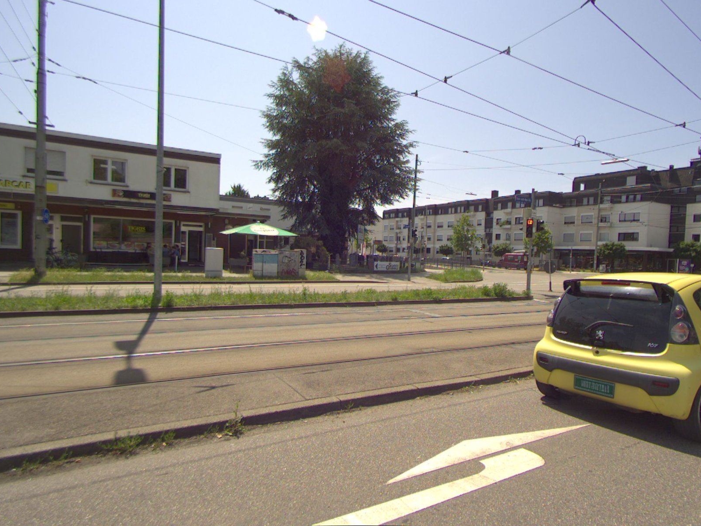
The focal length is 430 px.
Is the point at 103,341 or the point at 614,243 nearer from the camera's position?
the point at 103,341

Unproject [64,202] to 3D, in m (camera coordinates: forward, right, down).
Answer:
(25.15, -16.31, -3.30)

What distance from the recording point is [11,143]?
22323 millimetres

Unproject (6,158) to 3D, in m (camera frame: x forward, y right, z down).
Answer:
(22.24, -17.27, -5.02)

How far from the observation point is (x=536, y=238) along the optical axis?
203 ft

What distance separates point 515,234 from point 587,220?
1195 centimetres

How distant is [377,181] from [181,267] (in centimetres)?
1788

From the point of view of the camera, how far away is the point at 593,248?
2382 inches

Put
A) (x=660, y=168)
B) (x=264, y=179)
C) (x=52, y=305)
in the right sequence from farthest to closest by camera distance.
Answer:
(x=660, y=168) → (x=264, y=179) → (x=52, y=305)

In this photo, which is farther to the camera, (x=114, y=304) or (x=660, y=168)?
(x=660, y=168)

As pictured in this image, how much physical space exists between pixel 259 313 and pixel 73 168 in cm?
1977

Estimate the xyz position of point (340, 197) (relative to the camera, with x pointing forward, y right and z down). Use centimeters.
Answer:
(3796, -87, -547)

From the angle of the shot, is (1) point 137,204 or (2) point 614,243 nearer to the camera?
(1) point 137,204

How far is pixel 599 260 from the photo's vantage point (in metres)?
59.7

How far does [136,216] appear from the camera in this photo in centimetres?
2699

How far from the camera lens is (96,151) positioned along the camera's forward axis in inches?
948

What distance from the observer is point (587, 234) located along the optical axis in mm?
67855

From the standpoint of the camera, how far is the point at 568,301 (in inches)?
183

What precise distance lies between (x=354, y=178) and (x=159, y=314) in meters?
29.6

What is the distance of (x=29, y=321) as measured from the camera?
8.05m

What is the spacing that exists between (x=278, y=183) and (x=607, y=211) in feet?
177

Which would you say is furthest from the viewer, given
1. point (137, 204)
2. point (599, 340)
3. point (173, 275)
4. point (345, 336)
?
point (137, 204)

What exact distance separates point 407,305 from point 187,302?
5902mm
